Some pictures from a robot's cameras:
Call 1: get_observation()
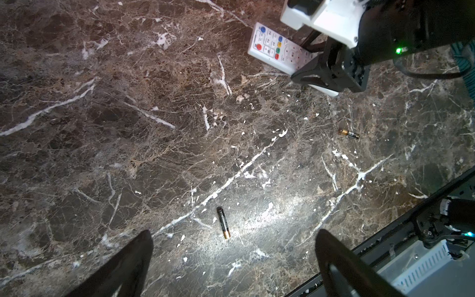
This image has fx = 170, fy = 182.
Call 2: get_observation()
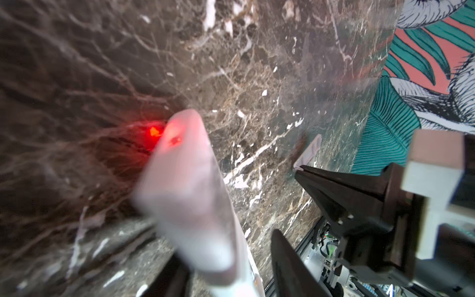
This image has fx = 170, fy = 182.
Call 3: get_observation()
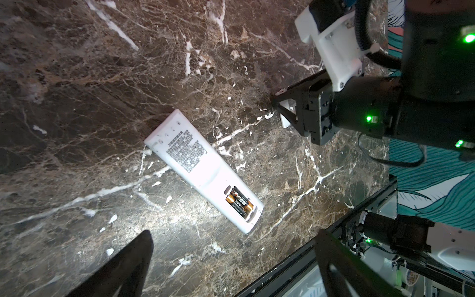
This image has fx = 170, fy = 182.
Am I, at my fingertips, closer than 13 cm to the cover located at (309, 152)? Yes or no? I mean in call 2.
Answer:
no
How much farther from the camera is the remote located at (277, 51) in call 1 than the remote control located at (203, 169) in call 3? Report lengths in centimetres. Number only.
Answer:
6.9
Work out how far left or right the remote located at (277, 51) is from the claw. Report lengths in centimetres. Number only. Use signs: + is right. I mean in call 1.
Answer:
+7.6
